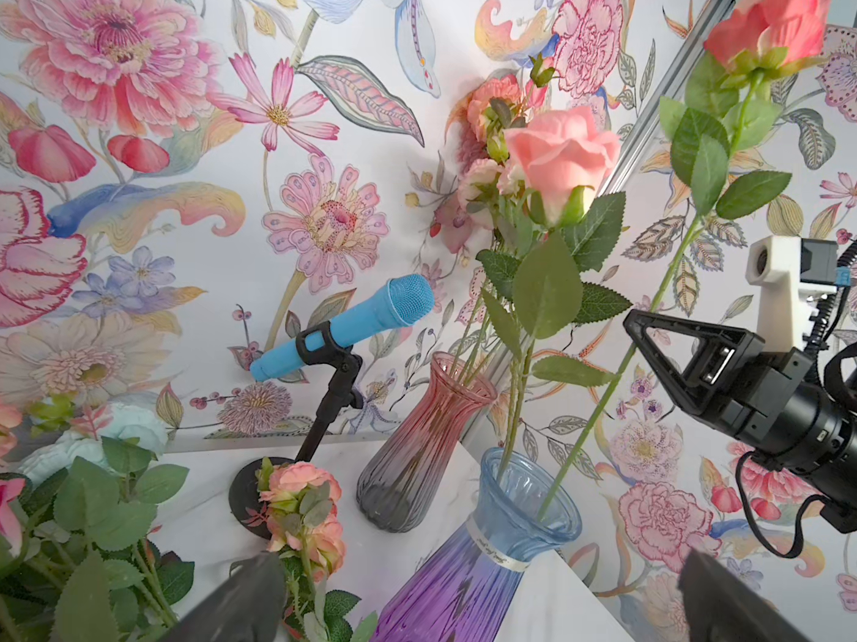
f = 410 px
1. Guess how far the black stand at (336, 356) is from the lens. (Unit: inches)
Around 17.3 in.
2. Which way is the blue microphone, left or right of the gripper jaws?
Confirmed: left.
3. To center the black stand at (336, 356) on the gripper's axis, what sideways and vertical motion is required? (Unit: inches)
You'd move 6.2 in to the left and 4.7 in down.
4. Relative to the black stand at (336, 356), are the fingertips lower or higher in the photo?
The fingertips are lower in the photo.
